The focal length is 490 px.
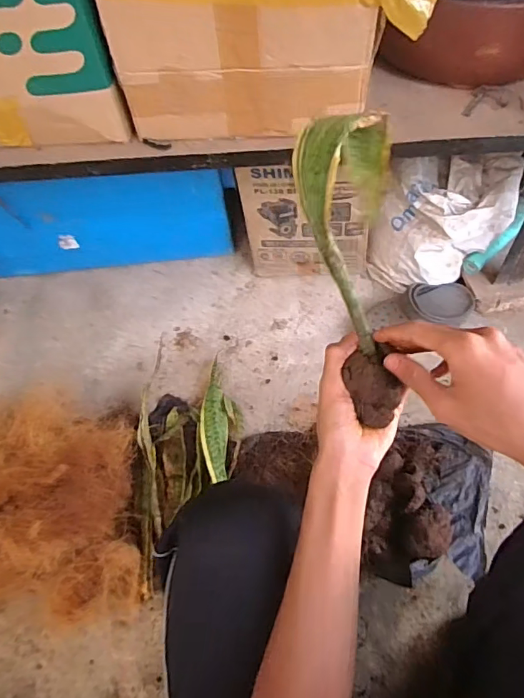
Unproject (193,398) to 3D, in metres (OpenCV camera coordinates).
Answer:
(-0.126, 0.092, 0.932)

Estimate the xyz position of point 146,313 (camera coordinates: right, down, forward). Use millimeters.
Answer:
(-251, -81, 1092)

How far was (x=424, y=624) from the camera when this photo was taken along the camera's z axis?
71.7 cm

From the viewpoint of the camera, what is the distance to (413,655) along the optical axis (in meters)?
0.705

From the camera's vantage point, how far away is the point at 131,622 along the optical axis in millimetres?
760

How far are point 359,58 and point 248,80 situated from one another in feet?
0.460

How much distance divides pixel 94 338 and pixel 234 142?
23.38 inches

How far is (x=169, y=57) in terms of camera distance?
58.7 centimetres

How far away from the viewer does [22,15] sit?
53.5cm

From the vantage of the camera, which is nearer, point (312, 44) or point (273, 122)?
point (312, 44)

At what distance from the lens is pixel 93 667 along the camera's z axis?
2.523 ft

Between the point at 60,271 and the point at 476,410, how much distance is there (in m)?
1.018

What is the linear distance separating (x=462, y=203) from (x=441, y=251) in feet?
0.299

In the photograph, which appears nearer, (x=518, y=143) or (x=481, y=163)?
(x=518, y=143)

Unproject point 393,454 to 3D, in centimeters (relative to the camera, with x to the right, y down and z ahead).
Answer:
(22.2, 17.6, 81.3)

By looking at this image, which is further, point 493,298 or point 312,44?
point 493,298

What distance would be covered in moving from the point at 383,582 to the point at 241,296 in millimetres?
599

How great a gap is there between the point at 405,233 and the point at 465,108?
24.3cm

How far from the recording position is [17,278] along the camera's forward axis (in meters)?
1.138

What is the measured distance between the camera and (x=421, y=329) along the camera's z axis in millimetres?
357

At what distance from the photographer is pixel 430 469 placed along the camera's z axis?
0.808m

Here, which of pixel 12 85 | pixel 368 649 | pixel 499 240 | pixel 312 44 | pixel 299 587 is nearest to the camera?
pixel 299 587

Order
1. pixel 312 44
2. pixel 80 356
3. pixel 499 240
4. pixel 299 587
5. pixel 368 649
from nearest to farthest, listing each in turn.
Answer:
pixel 299 587 → pixel 312 44 → pixel 368 649 → pixel 499 240 → pixel 80 356
